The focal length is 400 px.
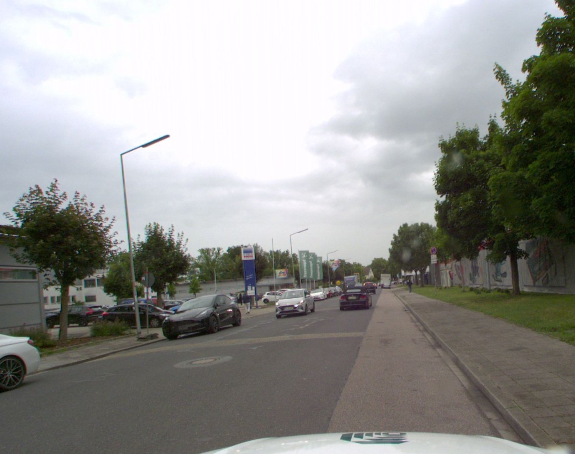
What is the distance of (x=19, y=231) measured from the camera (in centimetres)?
2021

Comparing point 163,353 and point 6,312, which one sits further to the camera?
point 6,312

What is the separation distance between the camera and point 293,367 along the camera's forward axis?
23.6 ft

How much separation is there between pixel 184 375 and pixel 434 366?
15.0ft

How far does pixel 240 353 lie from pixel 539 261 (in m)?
18.4

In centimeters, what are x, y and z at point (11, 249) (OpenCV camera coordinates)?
(-1209, 122, 2124)

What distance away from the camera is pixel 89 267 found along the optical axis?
1896 cm

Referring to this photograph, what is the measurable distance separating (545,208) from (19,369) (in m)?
12.8

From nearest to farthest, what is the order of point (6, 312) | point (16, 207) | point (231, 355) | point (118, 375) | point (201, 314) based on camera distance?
point (118, 375), point (231, 355), point (201, 314), point (16, 207), point (6, 312)

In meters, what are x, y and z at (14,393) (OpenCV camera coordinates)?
(-4.84, 3.05, 8.20)

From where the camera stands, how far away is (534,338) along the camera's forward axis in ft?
24.1

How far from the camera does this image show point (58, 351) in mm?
15888

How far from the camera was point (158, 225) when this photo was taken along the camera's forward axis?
29540 mm

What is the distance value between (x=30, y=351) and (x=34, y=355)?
0.19m

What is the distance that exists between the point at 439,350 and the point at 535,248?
16.5 m

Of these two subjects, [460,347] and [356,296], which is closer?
[460,347]

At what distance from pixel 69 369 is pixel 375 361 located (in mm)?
7970

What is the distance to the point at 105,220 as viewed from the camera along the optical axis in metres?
20.6

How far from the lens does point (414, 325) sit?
1325cm

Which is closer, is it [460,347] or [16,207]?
[460,347]

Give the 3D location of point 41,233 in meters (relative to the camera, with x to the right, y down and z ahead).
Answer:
(-9.31, 0.42, 18.26)

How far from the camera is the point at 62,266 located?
18482 mm

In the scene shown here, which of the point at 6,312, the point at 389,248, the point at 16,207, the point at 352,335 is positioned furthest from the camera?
the point at 389,248
